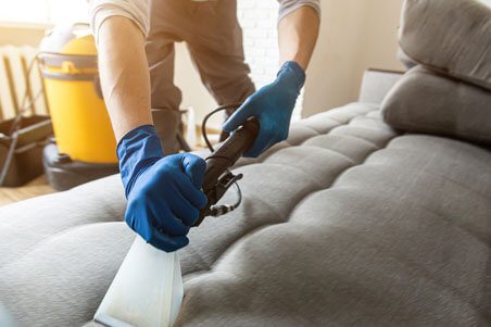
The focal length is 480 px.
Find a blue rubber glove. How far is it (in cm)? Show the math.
Position in the image: (160, 189)
Opposite edges: (139, 126), (179, 248)
Apparent span = √((179 − 139)² + (248 − 126)²) = 128 px
Actual span ≈ 18.0 cm
Distance from the camera = focal length × actual span ÷ apparent span = 480 × 18.0 ÷ 128 = 67.5 cm
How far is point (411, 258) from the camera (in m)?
0.782
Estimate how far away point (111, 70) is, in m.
0.904
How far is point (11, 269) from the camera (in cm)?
69.0
